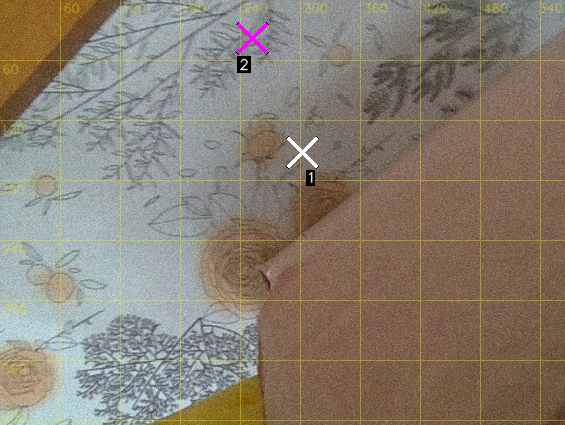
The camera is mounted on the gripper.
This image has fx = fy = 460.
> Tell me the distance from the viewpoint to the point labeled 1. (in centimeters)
The range from the camera to the point labeled 1 is 19.9 cm.
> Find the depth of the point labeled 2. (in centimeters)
Along the camera's viewing axis, the point labeled 2 is 19.2 cm out.
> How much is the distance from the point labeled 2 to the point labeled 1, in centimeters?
The vector from the point labeled 2 to the point labeled 1 has a length of 5.1 cm.
